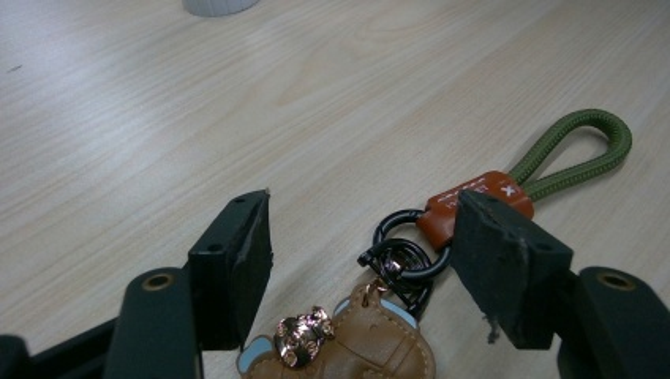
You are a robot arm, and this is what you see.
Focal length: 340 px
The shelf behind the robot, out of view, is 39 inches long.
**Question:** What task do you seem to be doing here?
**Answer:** Probably picking up a keychain

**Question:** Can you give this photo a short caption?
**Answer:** A gripper reaches toward a keychain with a green cord loop and a brown stitched charm on a light wooden table.

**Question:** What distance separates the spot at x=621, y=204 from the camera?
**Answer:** The spot at x=621, y=204 sits about 0.131m away.

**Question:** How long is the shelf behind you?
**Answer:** 39 inches

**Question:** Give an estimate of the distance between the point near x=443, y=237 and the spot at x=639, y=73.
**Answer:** Straight line: 0.160m.

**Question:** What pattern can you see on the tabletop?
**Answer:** The tabletop has a pale wood-grain pattern.

